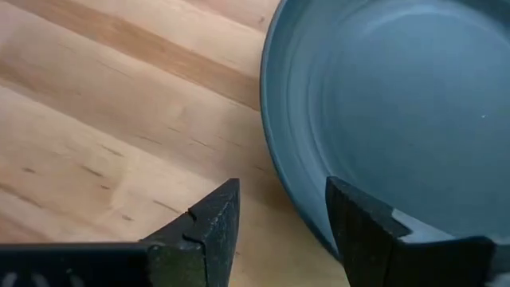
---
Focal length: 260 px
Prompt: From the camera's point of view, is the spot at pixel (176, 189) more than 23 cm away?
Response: No.

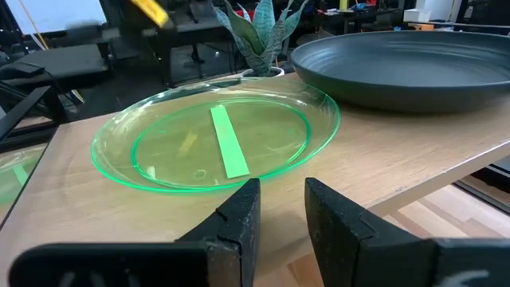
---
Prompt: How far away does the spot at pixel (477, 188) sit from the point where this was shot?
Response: 31.6 cm.

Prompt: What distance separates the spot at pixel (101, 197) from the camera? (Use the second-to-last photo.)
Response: 12.9 cm.

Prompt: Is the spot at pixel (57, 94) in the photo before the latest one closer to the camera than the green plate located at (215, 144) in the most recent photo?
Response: Yes.

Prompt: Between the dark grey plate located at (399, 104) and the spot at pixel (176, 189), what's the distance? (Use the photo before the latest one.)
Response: 12.5 cm.

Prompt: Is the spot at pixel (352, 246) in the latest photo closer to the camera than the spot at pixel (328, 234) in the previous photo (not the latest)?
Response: Yes.

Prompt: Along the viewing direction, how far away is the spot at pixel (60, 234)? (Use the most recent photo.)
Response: 11.5 cm.

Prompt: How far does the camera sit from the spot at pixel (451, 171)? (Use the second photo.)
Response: 13.4 cm.

